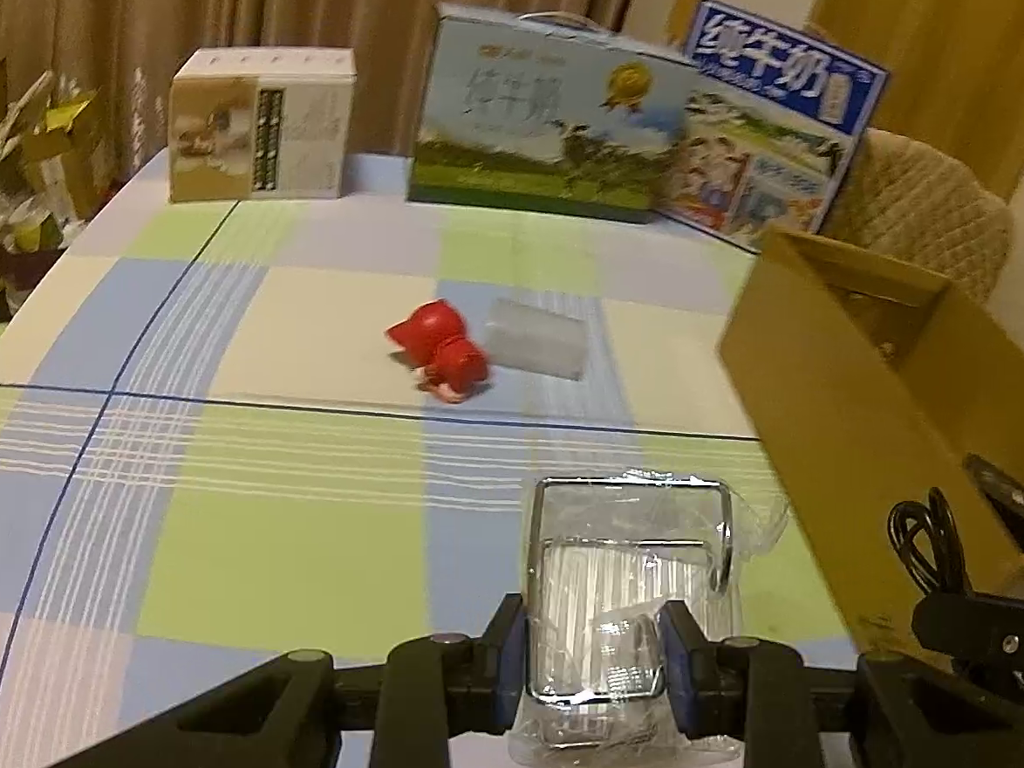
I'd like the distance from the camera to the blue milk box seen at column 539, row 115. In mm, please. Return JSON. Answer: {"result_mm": 589}
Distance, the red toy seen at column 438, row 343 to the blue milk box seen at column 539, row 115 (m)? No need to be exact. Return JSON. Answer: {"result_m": 0.32}
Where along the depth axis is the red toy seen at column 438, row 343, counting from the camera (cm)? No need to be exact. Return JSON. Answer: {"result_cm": 42}
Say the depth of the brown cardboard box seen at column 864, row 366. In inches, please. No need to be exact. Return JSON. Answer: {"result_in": 14}
